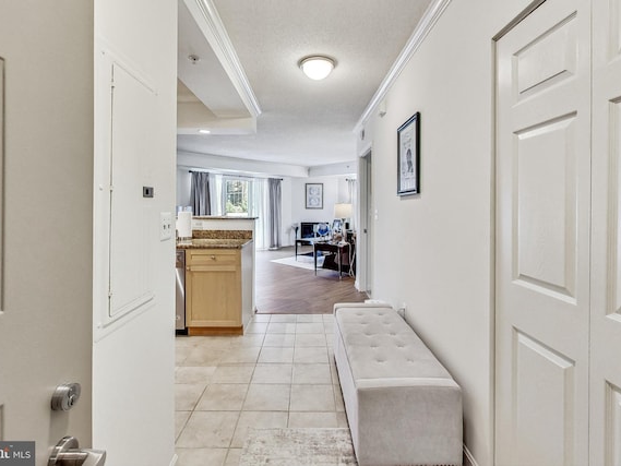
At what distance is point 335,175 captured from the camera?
9574 mm

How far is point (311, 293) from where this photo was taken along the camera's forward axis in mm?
5223

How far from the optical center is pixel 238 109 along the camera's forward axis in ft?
12.7

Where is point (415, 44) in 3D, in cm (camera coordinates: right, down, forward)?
(76, -136, 244)

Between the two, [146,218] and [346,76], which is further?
[346,76]

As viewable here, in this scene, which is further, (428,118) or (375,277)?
(375,277)

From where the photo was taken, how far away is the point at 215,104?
366 centimetres

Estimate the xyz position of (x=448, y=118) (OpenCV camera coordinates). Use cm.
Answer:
(78, -65, 191)

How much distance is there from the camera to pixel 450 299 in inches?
74.6

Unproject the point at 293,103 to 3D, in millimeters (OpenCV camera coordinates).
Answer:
(-210, -1567, 4062)

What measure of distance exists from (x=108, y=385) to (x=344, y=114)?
4160 millimetres

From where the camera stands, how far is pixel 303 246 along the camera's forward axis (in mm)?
10687

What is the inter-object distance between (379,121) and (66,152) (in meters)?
3.54

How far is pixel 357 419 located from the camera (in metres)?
1.59

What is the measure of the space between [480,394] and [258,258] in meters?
7.63

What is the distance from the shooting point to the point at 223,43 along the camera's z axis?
2.48 metres

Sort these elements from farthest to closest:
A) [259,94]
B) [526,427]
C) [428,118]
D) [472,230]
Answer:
[259,94]
[428,118]
[472,230]
[526,427]

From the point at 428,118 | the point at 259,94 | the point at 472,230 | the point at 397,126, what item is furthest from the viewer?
the point at 259,94

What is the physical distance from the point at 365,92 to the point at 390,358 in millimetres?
2886

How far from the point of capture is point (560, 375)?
1.09m

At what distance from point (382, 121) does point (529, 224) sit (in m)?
2.58

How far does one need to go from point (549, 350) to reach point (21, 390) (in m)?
1.40

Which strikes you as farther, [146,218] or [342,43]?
[342,43]
